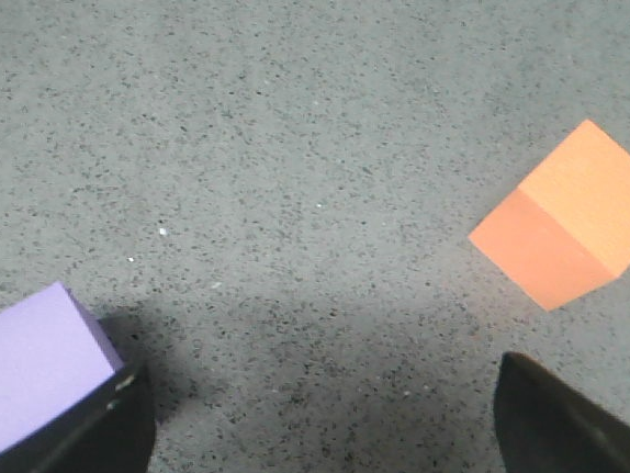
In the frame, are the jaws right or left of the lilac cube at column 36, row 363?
right
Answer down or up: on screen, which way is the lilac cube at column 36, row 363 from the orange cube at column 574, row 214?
down
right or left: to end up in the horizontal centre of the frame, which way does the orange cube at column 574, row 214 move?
left
